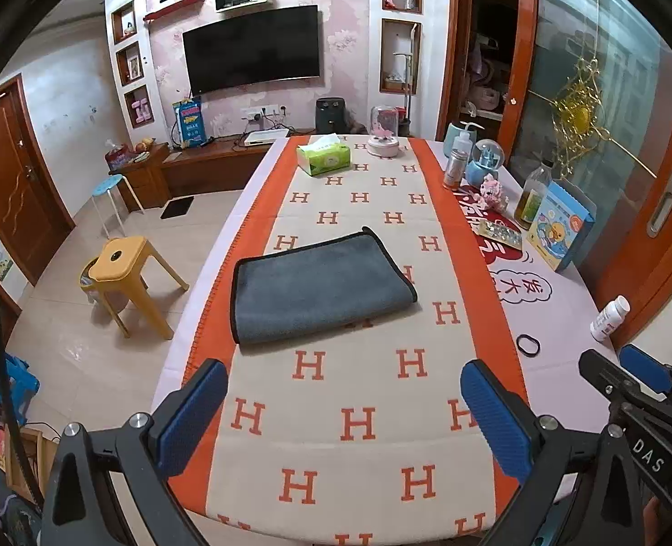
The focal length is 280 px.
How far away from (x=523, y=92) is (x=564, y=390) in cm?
94.6

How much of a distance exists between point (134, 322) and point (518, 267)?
5.909ft

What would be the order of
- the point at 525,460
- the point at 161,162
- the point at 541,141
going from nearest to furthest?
the point at 525,460 < the point at 541,141 < the point at 161,162

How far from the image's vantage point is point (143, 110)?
5.940ft

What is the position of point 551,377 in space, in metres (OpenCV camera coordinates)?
(0.363, 0.172, 0.343)

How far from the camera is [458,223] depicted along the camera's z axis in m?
0.611

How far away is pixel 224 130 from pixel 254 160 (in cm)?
58.5

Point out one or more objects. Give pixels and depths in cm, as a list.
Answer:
- grey towel [318,286]: 47.2 cm
- yellow stool [125,273]: 96.4 cm

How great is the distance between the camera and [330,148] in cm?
75.0

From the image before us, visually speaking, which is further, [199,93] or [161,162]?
[161,162]

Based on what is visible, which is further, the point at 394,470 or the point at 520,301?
the point at 520,301

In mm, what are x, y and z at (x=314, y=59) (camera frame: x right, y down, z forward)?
(-170, -1612, 1644)

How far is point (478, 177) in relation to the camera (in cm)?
70.2

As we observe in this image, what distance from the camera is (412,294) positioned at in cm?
44.0

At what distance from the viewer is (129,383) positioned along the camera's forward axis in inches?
42.24

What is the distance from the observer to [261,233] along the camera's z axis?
59.2 centimetres

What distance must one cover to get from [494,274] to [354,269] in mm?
287

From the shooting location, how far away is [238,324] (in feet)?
1.306
